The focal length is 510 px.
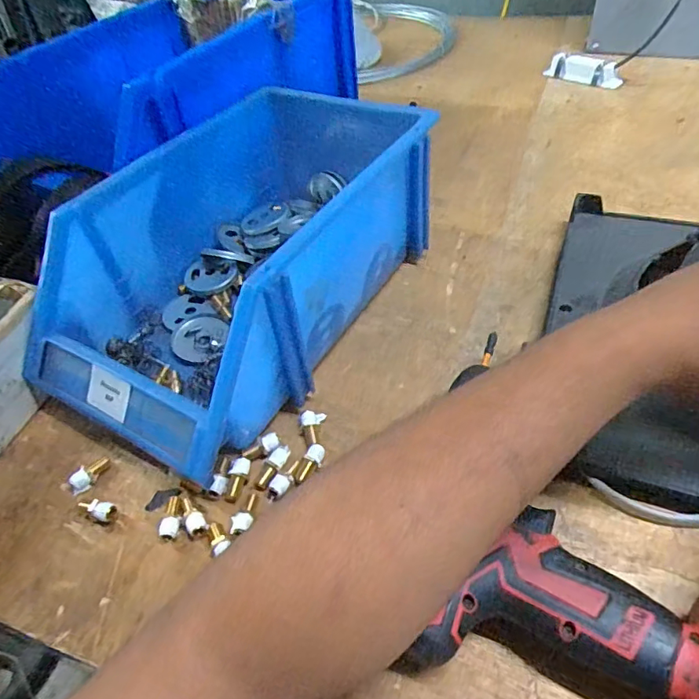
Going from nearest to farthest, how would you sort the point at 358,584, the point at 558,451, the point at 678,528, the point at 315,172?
the point at 358,584 < the point at 558,451 < the point at 678,528 < the point at 315,172

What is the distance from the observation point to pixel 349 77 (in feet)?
2.23

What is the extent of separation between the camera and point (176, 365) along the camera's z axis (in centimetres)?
41.7

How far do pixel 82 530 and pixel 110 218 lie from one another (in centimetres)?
22.9

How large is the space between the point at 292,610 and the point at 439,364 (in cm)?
24.6

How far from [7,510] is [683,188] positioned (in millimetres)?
694

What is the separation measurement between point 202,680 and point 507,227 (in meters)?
0.47

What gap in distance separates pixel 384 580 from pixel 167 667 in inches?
3.55

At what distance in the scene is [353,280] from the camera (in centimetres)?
40.6

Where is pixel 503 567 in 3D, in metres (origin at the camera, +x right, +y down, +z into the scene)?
(0.077, 0.110, 0.256)

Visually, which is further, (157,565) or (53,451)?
(53,451)

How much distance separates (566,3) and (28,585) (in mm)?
1244

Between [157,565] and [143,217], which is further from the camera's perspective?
[143,217]

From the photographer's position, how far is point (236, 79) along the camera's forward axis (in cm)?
50.9

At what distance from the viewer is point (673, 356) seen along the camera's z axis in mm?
228

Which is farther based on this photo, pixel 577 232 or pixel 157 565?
pixel 577 232

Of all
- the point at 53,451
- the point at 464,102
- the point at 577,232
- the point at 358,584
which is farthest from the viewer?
the point at 464,102

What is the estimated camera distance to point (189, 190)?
454 mm

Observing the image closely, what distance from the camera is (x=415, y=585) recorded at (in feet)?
0.69

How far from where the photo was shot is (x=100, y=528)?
338mm

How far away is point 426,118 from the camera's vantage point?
0.42 metres

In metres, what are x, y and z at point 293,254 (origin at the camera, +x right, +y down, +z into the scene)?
(-0.034, -0.058, 0.310)

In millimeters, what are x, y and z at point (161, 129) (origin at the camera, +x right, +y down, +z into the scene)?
(-163, -190, 442)
